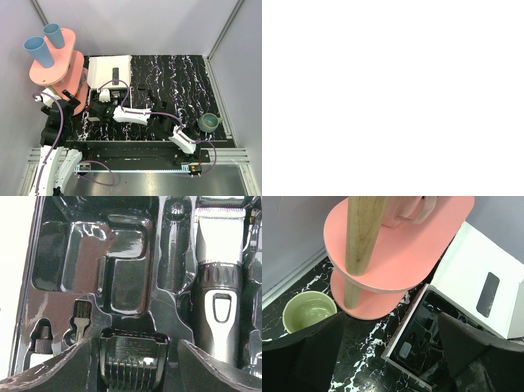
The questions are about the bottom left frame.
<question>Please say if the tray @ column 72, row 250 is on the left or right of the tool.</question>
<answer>left</answer>
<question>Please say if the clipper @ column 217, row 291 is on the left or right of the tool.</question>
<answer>right</answer>
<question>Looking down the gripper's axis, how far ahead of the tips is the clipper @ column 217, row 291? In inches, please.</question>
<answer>1.3 in</answer>
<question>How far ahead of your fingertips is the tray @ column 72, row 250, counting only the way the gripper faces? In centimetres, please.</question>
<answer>11.1 cm</answer>
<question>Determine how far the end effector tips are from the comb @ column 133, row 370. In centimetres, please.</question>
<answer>2.2 cm</answer>
